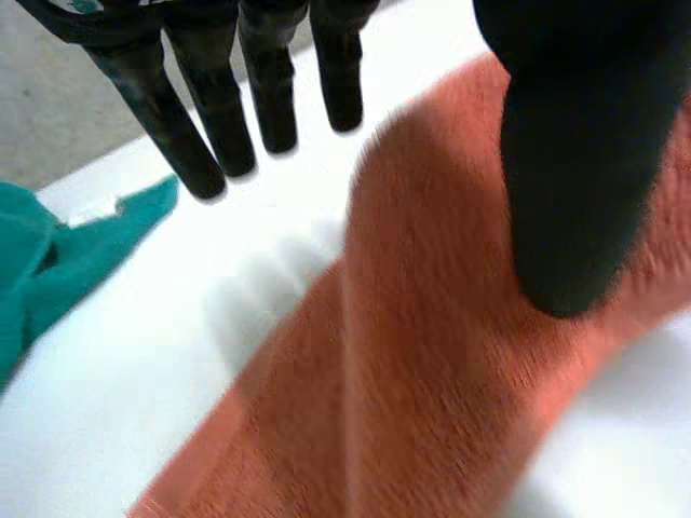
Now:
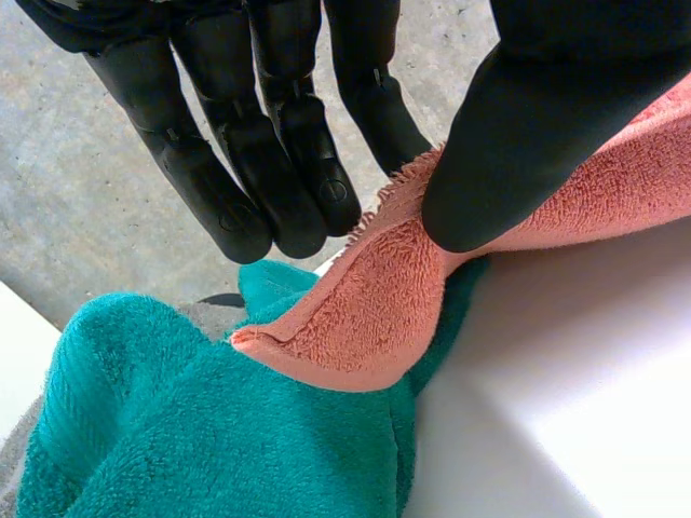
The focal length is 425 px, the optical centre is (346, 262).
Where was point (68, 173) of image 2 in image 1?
out of view
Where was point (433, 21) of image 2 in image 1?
out of view
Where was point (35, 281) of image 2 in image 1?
out of view
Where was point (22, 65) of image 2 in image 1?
out of view
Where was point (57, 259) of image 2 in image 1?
out of view
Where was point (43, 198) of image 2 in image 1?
out of view
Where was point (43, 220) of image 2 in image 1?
out of view
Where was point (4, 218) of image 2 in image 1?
out of view
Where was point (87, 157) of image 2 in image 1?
out of view
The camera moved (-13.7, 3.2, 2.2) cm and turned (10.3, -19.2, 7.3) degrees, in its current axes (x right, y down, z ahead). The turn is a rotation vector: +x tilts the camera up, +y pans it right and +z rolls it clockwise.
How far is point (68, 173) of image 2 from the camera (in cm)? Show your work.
Match in image 1: out of view, so can't triangulate
Depth by eye ≈ 51.5 cm
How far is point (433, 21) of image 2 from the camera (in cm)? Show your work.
Match in image 1: out of view, so can't triangulate
Depth by eye ≈ 58.6 cm
